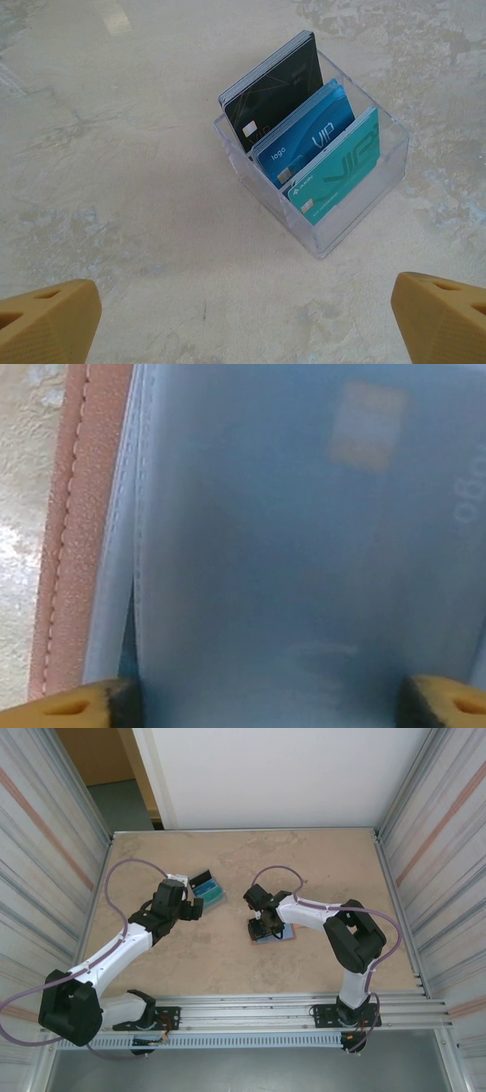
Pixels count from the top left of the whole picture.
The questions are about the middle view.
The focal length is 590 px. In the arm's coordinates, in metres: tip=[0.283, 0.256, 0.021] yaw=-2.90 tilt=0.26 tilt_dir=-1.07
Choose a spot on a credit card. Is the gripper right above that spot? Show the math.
Credit card: pixel (376, 540)
Going straight down, the gripper lands at: (271, 705)
Offset right in the picture: about 0.015 m
Offset up in the picture: about 0.028 m
Picture right, in the arm's axes = (cos(yaw), sin(yaw)) = (cos(-2.90), sin(-2.90)) = (-0.971, -0.239)
Picture up, in the arm's axes = (-sin(yaw), cos(yaw)) = (0.239, -0.971)
Move = offset right * picture right + offset up * picture up = 0.015 * (-0.971, -0.239) + 0.028 * (0.239, -0.971) = (-0.008, -0.031) m
Goal = tip + move = (0.283, 0.256) + (-0.008, -0.031) = (0.275, 0.225) m
Length of the move = sqrt((-0.008)^2 + (-0.031)^2) = 0.032 m
Lined up (within 0.02 m)? 0.032 >= 0.02, so no
